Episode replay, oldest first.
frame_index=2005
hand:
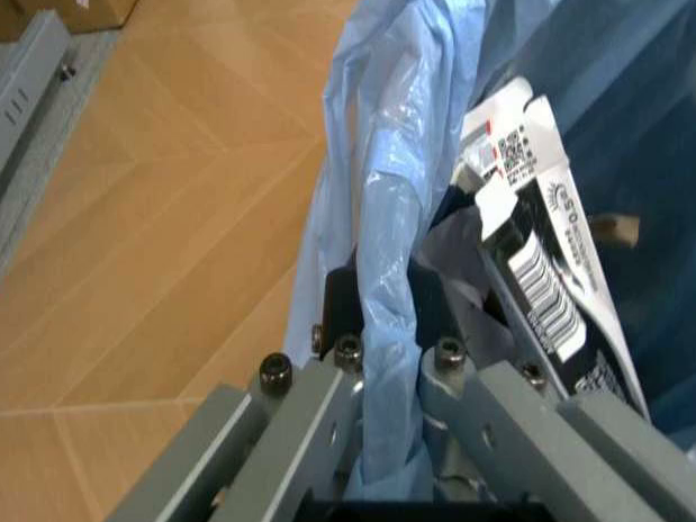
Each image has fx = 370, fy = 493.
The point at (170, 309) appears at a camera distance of 61 centimetres.
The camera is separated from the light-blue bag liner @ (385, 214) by 10 centimetres.
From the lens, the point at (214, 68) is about 91 centimetres away.
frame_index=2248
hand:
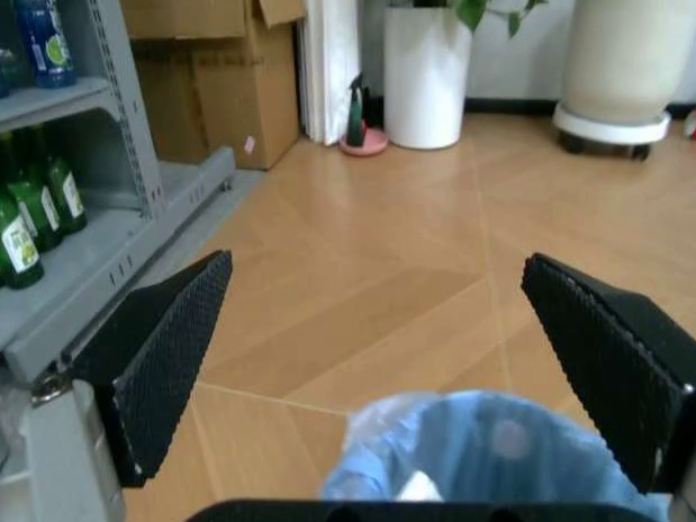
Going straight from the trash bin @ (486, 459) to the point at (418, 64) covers 132 centimetres.
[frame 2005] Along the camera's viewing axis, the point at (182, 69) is 93 centimetres out.
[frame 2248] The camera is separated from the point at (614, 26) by 129 centimetres.
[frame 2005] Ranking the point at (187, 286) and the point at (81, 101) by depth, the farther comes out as the point at (81, 101).
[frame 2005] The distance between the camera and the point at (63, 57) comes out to 98 centimetres.
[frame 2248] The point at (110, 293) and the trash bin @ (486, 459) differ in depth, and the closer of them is the trash bin @ (486, 459).
